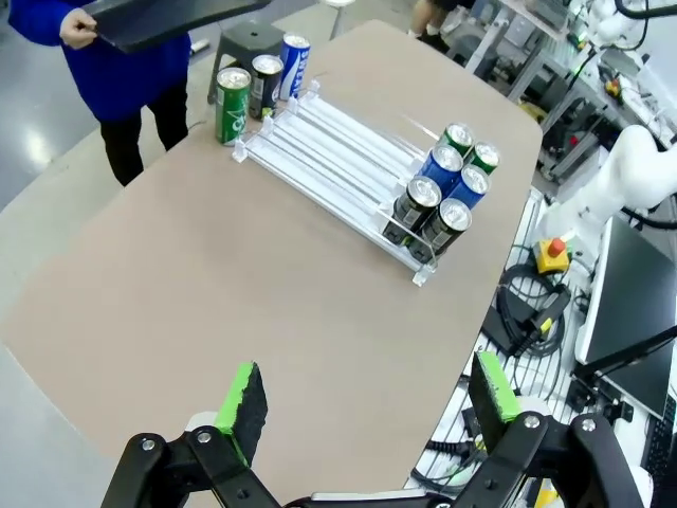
Q1. What depth does the camera see point 302,196 at? Measure in inches.
A1. roughly 24.2 in

Q2. Depth of point 561,156 from the viewer? Measure in inches.
A2. roughly 88.4 in

Q3. I'm trying to tell which is farther from the camera, point 127,483 or point 240,312.
A3. point 240,312

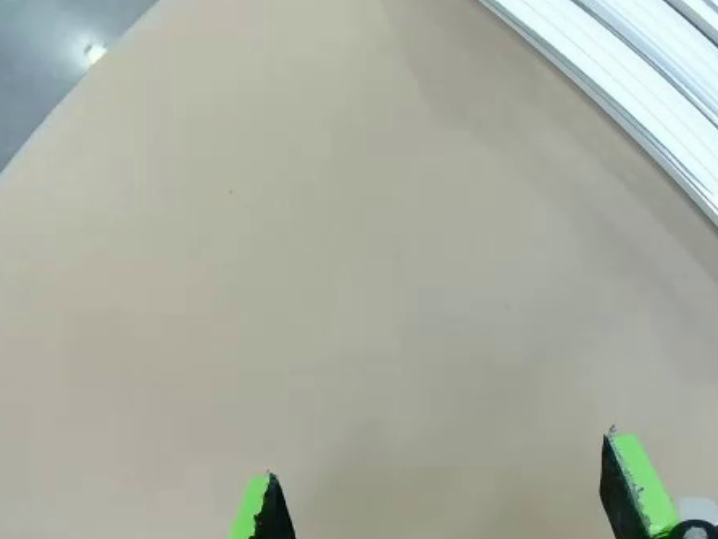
Q4. What depth does the camera see point 36,441 at? Measure in inches.
A4. roughly 11.5 in

Q5. Depth of point 623,168 from the viewer? Measure in inches.
A5. roughly 9.3 in

Q6. I'm trying to tell which is farther from the camera, point 417,123 or point 39,204.
A6. point 39,204

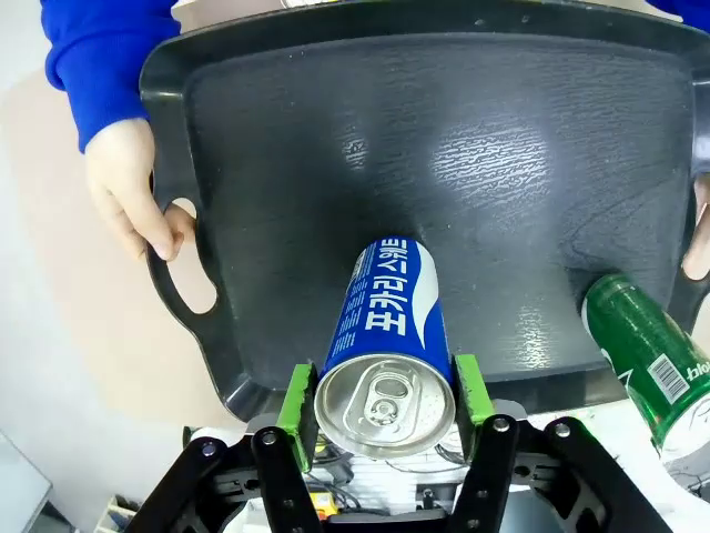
Q7. What depth does the camera see point 19,381 at? Measure in inches.
A7. roughly 79.9 in

Q8. Depth of point 448,222 from the viewer? Measure in inches.
A8. roughly 10.8 in

Q9. I'm trying to tell which is farther from the camera, point 430,98 or point 77,444.
A9. point 77,444

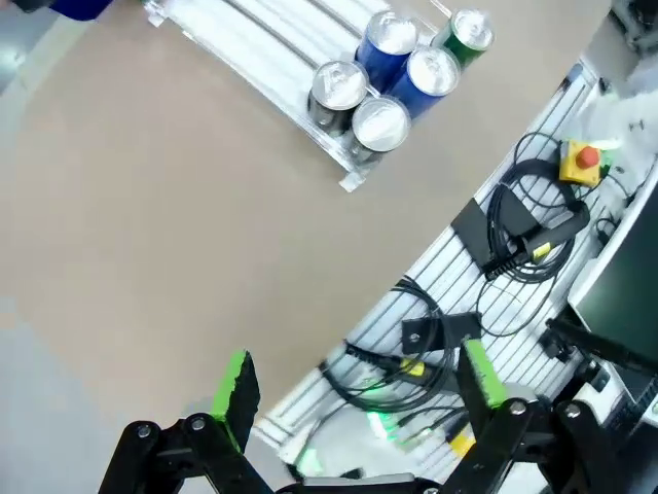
Q10. What depth does the camera see point 199,302 at? Measure in inches.
A10. roughly 18.1 in

Q11. Depth of point 305,14 from the viewer? Measure in inches.
A11. roughly 16.9 in

Q12. I'm trying to tell which is farther from the camera, point 130,471 or point 612,424.
A12. point 612,424

